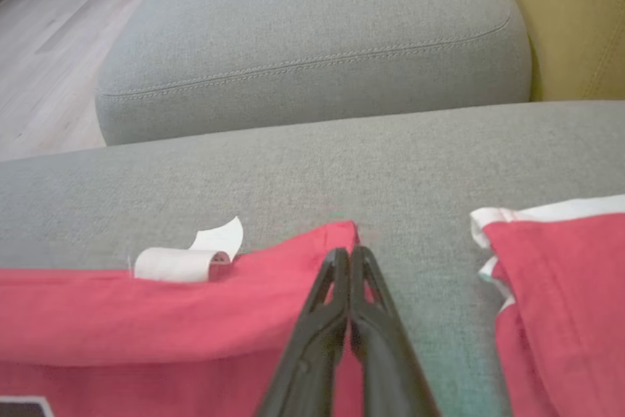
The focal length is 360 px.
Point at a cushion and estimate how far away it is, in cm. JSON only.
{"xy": [290, 31], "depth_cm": 39.6}
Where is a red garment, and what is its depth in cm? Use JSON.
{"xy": [114, 365], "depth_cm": 14.0}
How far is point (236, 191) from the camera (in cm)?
23.0
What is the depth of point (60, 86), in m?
1.159
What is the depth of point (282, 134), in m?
0.282
